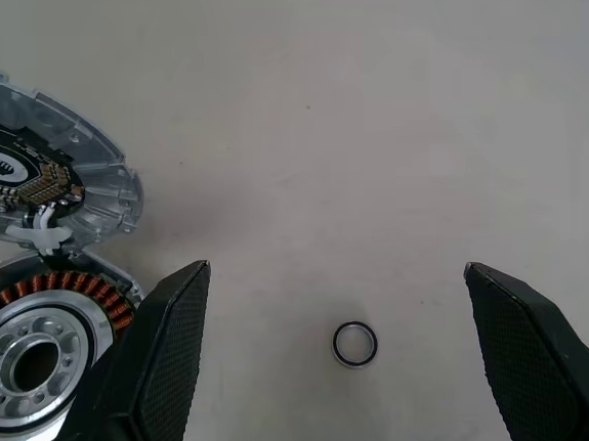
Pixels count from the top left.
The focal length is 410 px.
Say how far pixel (148, 303) is from pixel (388, 405).
(1) 10.9 cm (2) 18.2 cm
1

From the camera's point of view, how much farther is pixel (388, 405) than pixel (148, 303)?
(1) 10.5 cm (2) 7.2 cm
2

Now determine: pixel (160, 318) or pixel (267, 257), which is farther from the camera?
(1) pixel (160, 318) (2) pixel (267, 257)
2

What's the z-distance of pixel (502, 362) from the camera?
(1) 8.5 cm (2) 1.8 cm (3) 5.1 cm (4) 3.0 cm
1

What depth would a depth sensor at the camera report for pixel (344, 284)?
(1) 18.4 cm (2) 10.3 cm
1

Pixel (519, 422) is how far from the camera?
(1) 7.7 cm (2) 3.5 cm (3) 5.2 cm
1

Distance, pixel (519, 422) to pixel (502, 362)?
1.2 cm

Not the pixel distance, the real one: how far is pixel (267, 257) from pixel (160, 318)?
(1) 8.1 cm (2) 11.8 cm
2

